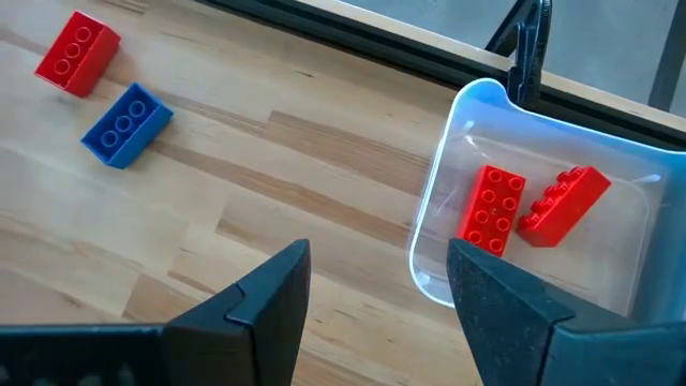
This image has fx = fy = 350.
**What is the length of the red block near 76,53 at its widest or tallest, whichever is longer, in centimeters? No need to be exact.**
7 cm

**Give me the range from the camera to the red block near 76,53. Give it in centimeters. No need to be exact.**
29 cm

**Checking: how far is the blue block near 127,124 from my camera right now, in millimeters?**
284 mm

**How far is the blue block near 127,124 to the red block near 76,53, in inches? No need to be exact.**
3 in

